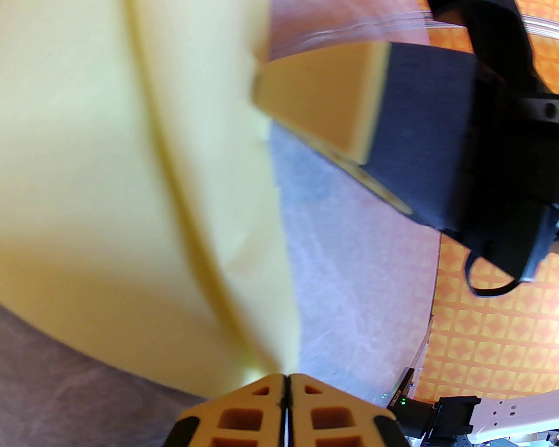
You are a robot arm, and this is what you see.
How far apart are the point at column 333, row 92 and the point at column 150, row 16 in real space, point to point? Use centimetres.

That's roughly 5.4 centimetres.

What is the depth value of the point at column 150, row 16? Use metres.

I'd estimate 0.053 metres.

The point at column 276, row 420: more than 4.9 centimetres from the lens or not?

yes

